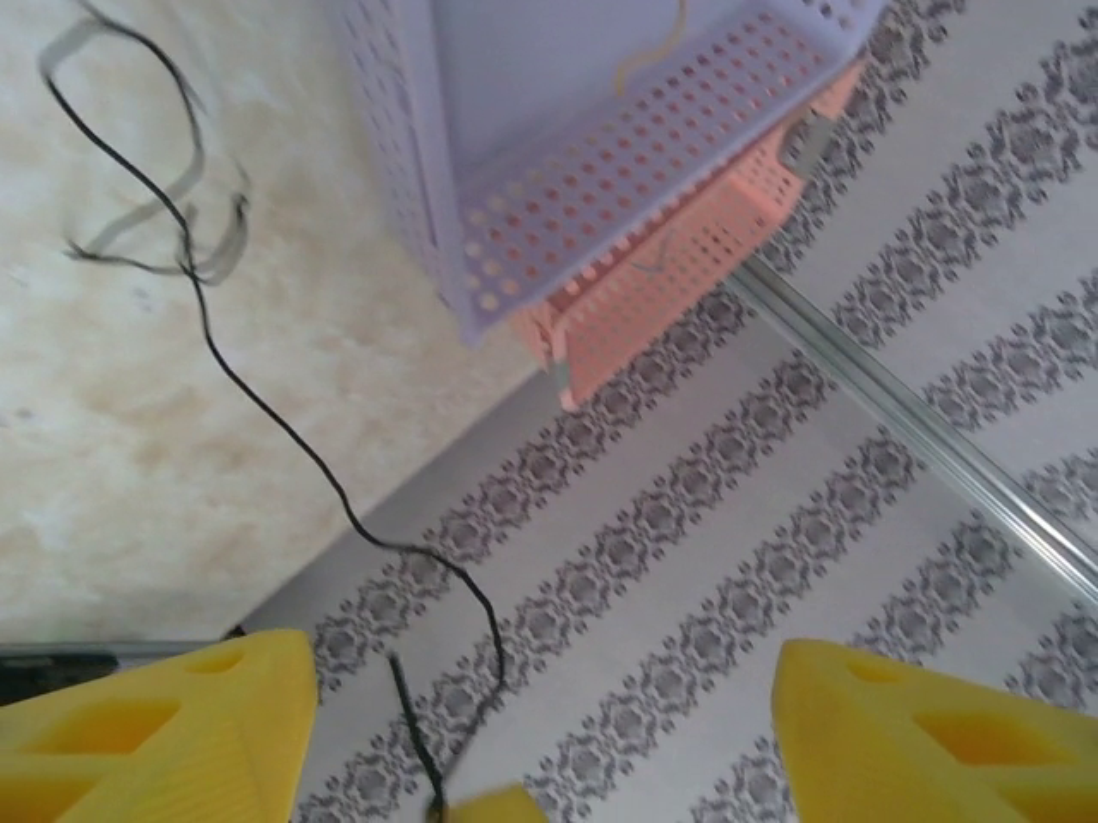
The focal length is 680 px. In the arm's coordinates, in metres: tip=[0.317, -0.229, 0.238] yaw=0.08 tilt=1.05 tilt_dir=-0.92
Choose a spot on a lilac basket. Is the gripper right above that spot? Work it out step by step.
Lilac basket: at (520, 162)
Where the gripper would land: above the picture
Gap right in the picture: about 0.172 m
Gap up in the picture: about -0.234 m
Picture right, in the arm's axes = (cos(yaw), sin(yaw)) = (cos(0.08), sin(0.08)) = (0.997, 0.080)
Picture up, in the arm's axes = (-sin(yaw), cos(yaw)) = (-0.080, 0.997)
Move = gap right * picture right + gap up * picture up = 0.172 * (0.997, 0.080) + (-0.234) * (-0.080, 0.997) = (0.190, -0.220) m
New position = tip + move = (0.317, -0.229) + (0.190, -0.220) = (0.507, -0.449) m
Distance to move = sqrt(0.190^2 + (-0.220)^2) = 0.291 m
Lined up (within 0.02 m)? 0.291 >= 0.02, so no
